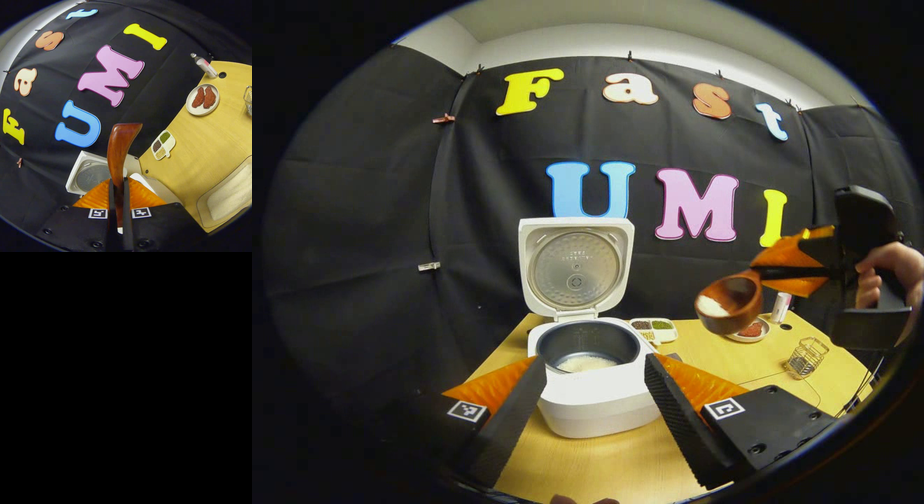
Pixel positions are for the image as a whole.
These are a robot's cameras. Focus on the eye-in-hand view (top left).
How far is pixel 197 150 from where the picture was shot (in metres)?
0.386

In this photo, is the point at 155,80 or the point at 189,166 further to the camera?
the point at 155,80

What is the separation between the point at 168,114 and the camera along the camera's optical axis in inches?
28.35

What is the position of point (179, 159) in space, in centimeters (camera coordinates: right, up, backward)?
(24.9, -17.5, -45.3)

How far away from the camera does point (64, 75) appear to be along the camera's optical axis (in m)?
0.546

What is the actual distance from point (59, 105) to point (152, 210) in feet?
2.447

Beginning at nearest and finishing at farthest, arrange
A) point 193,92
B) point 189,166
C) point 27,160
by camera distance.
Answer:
point 189,166
point 193,92
point 27,160

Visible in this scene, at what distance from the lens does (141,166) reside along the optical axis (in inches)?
27.47

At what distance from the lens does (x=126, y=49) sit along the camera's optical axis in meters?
0.529

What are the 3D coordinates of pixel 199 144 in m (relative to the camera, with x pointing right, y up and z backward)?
(0.312, -0.086, -0.394)

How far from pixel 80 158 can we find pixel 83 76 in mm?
521

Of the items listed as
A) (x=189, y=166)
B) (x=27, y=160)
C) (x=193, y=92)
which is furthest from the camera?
(x=27, y=160)

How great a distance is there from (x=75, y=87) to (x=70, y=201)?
114.5 cm

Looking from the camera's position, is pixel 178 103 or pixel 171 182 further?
pixel 178 103

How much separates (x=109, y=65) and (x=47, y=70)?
414mm

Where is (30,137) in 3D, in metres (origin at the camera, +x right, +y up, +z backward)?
(-0.732, -0.101, -0.622)

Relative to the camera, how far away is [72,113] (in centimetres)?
64.9

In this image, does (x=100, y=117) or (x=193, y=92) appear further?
(x=100, y=117)

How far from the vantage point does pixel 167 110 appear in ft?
2.323

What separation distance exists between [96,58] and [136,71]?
259 millimetres

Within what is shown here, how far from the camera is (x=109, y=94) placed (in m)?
0.636

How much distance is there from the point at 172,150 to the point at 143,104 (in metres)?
0.353

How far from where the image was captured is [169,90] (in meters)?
0.658
